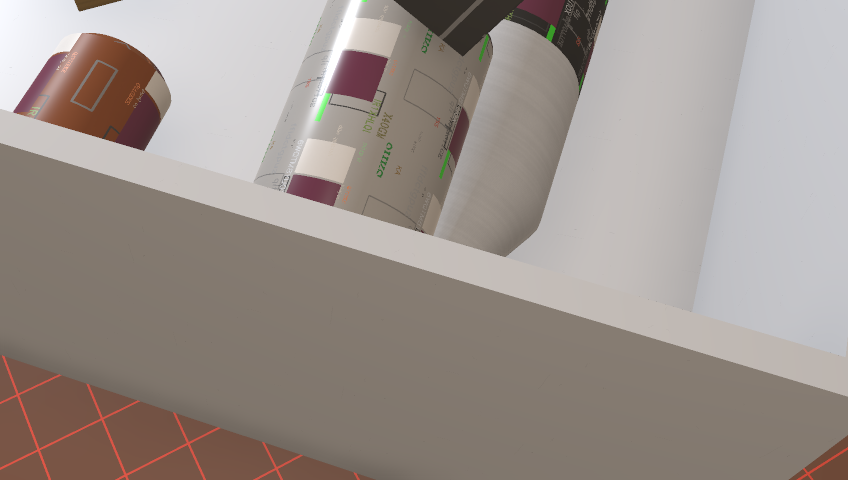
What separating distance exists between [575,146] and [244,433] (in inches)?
9.34

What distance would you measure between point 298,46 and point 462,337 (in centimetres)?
33.2

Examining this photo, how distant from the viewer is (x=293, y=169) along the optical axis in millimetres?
347

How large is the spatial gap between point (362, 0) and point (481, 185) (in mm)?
99

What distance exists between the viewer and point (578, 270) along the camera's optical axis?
1.608 ft

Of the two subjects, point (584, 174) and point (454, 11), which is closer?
point (454, 11)

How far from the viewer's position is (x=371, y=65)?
14.07 inches

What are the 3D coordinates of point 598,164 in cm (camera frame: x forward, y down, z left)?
(52.3, -4.2, -9.7)

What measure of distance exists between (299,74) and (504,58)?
0.113 meters

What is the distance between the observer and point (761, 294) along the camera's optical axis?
1.121ft

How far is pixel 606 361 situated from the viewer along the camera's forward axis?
25.5 centimetres

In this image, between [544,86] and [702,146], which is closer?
[544,86]

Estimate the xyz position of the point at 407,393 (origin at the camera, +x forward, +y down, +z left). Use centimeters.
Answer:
(32.5, 5.3, 0.6)

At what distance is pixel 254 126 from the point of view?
53.0 centimetres

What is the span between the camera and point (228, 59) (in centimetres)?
55.3

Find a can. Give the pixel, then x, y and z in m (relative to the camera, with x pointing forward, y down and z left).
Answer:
(376, 115), at (0.351, -0.046, 0.018)

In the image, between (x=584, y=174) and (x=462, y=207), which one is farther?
(x=584, y=174)

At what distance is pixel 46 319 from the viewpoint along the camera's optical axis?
0.387 metres
